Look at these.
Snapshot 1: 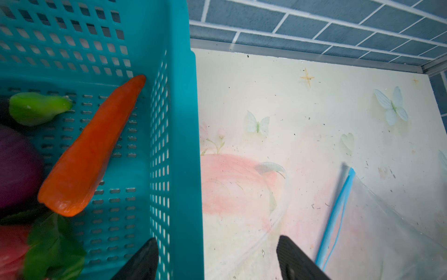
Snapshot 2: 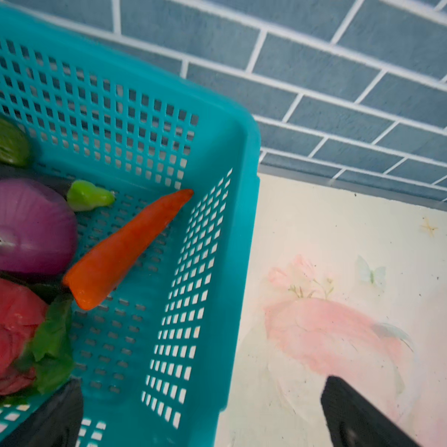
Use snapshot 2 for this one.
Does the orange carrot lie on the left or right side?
left
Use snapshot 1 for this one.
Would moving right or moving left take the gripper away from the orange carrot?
right
